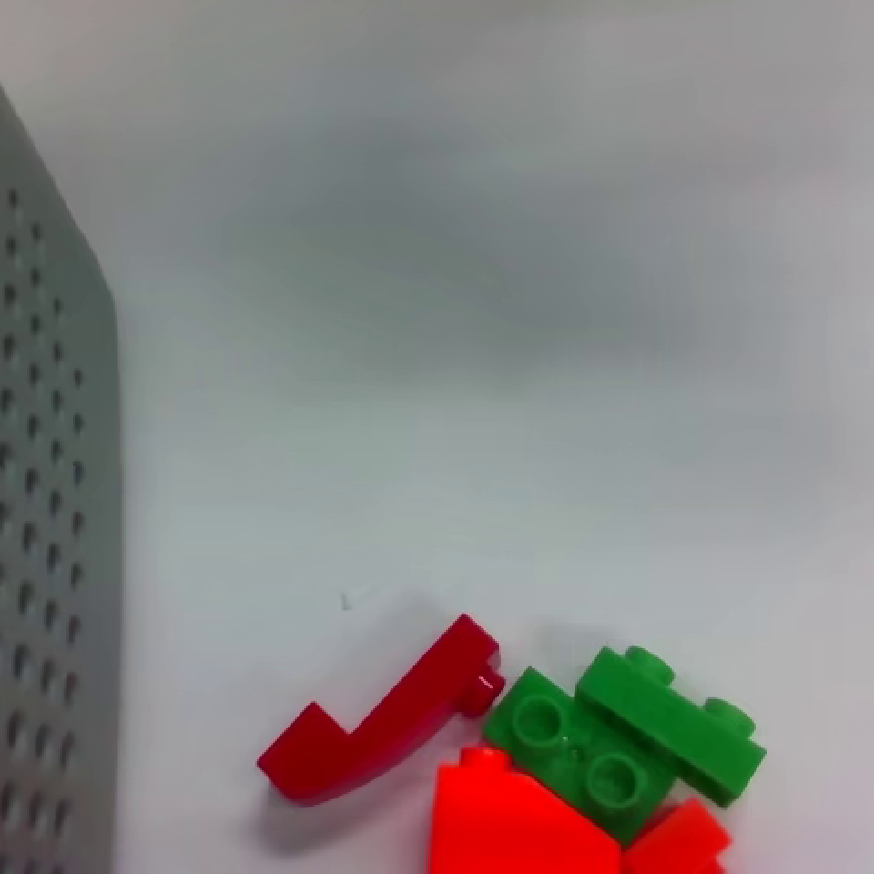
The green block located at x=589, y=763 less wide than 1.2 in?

Yes.

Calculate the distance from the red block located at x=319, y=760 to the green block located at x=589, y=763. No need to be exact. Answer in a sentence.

Going straight from the red block located at x=319, y=760 to the green block located at x=589, y=763 covers 2 in.

